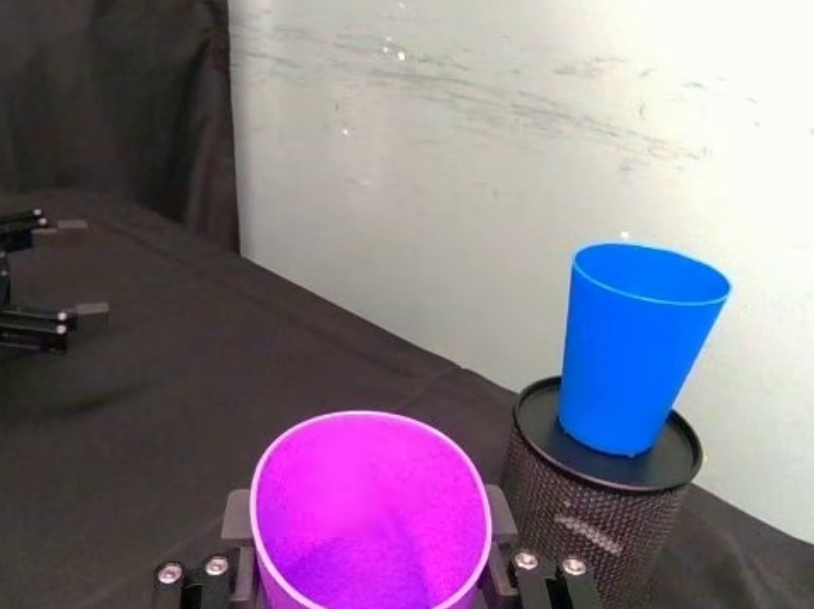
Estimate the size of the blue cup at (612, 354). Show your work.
Real span ≈ 9.7 cm
Edge pixels: (572, 436), (664, 249)
Span in pixels = √((664 − 572)² + (436 − 249)²) = 208 px
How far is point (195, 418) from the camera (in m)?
0.462
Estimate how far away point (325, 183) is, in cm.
100.0
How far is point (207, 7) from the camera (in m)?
0.945
